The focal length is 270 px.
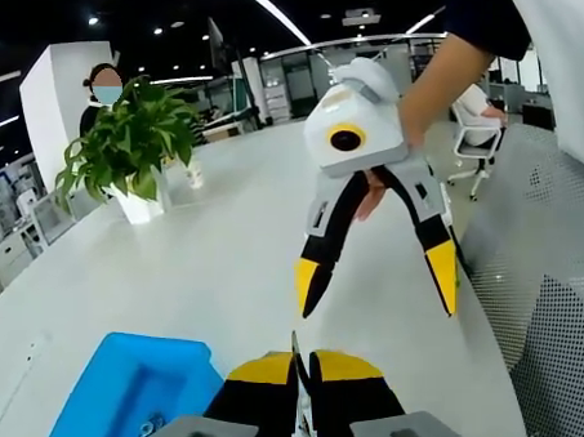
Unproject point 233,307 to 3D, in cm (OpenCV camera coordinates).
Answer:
(-6.4, 9.6, 28.1)

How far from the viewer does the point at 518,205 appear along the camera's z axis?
0.627ft

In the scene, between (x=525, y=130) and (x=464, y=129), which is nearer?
(x=525, y=130)

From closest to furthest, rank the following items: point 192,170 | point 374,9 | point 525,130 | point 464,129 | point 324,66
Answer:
point 525,130, point 192,170, point 464,129, point 374,9, point 324,66

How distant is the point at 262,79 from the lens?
17.064 feet

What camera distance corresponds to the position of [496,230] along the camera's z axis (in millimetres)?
221

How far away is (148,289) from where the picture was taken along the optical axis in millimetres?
347

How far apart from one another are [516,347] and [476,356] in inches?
1.88

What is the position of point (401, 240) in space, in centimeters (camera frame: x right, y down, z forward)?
(13.6, 2.6, 32.0)

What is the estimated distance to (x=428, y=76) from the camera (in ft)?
0.801

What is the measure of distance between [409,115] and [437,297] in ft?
0.598

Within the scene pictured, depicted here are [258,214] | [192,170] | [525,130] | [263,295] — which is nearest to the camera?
[525,130]

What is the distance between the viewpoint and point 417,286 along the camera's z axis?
244mm

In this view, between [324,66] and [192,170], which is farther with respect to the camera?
[324,66]

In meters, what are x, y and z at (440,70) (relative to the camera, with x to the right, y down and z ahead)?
(0.161, -0.167, 0.237)

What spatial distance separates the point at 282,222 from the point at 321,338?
0.797 feet

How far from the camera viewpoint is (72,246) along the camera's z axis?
0.630 metres

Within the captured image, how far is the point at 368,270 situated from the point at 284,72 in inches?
227.79

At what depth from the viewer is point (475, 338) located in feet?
0.559

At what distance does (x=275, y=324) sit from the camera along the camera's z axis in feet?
0.815

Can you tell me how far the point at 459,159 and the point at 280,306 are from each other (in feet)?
9.960

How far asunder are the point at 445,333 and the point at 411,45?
21.197 feet

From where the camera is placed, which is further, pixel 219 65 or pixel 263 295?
pixel 219 65
